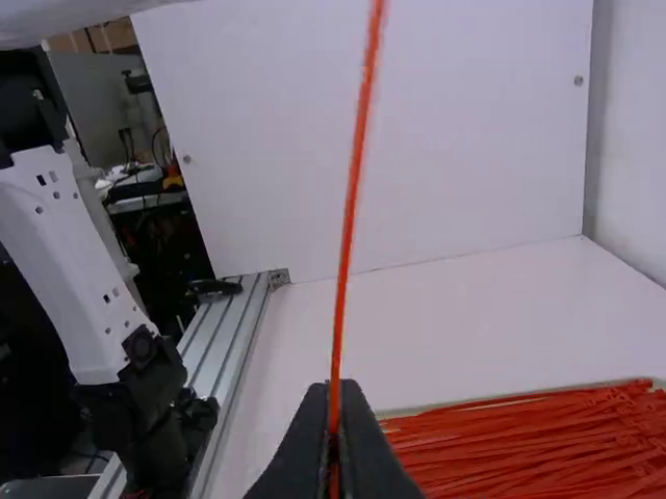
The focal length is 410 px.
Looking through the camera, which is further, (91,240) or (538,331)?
(538,331)

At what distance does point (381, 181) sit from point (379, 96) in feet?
0.510

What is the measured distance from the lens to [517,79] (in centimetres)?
72.1

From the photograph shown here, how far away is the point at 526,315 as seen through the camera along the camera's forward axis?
24.73 inches

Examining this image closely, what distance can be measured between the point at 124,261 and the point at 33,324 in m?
0.587

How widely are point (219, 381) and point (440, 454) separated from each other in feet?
1.024

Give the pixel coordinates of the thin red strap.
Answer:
[352,198]

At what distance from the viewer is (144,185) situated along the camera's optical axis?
166.8 centimetres

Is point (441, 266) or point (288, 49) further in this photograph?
point (441, 266)

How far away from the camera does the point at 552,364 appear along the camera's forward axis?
52.6 cm

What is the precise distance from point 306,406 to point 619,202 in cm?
85.5

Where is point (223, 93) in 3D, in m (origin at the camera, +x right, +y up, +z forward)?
(-0.200, 0.291, 0.732)

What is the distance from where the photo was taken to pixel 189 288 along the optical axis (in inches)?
31.88

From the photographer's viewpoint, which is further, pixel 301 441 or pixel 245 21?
pixel 245 21

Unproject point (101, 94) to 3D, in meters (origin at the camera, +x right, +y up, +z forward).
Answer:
(-0.878, 0.605, 1.524)

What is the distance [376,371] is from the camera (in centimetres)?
57.7

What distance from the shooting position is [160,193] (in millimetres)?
1650

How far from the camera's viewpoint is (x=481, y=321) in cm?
63.5
